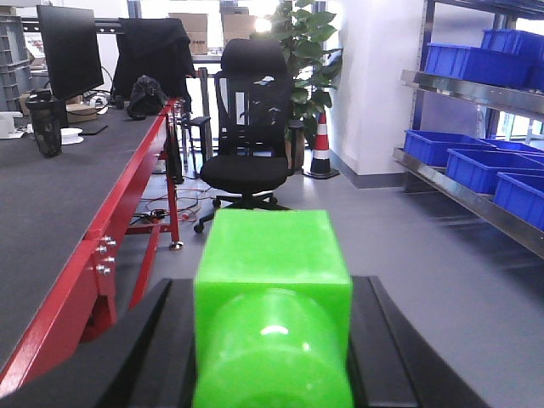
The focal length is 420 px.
how far away is the spot at pixel x=52, y=321 from the camera in this shot
(in m) Tell me briefly.
=> 0.60 m from the camera.
How much farther from the camera is the spot at pixel x=446, y=51 than the spot at pixel x=65, y=70 in m? Tell me briefly.
=> The spot at pixel x=446, y=51 is 0.76 m farther back.
Give me the range from the camera to the spot at pixel x=431, y=330. (in m) Tell me briefly.
=> Depth: 1.64 m.
Can you tell how far the spot at pixel x=415, y=125 is from the camera in m? Tell me briefly.
=> I'd estimate 2.81 m.
Could you estimate how far the spot at pixel x=465, y=43 is from the camera in m? Tell me briefly.
=> About 2.73 m from the camera.
